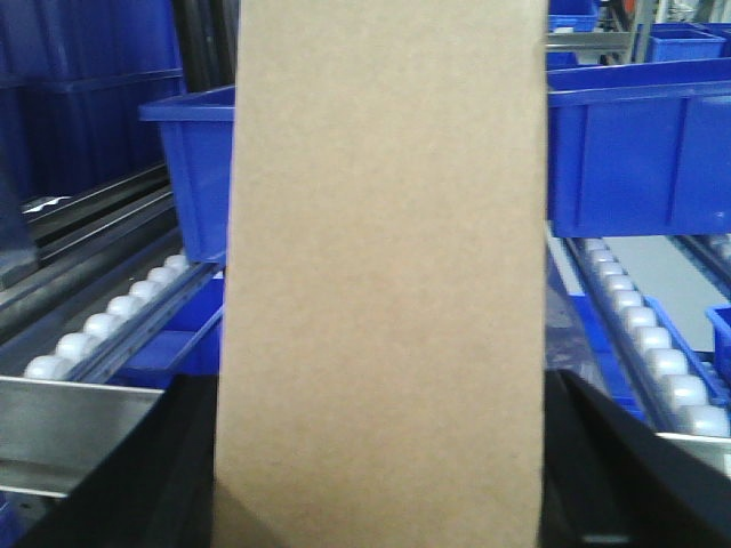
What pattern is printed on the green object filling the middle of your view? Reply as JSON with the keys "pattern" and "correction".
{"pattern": null, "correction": "The object in the middle is plain tan, not green, and no pattern is visible on it."}
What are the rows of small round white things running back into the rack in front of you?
They are the rollers of the rack's roller tracks.
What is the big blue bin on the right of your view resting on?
The roller tracks
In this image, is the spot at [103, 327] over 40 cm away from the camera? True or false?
True.
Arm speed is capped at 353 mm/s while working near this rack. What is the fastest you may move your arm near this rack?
353 mm/s
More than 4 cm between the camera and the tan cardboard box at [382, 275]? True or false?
True.
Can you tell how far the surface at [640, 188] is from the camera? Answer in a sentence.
Seen from the camera, the surface at [640, 188] lies at a depth of 63.1 cm.
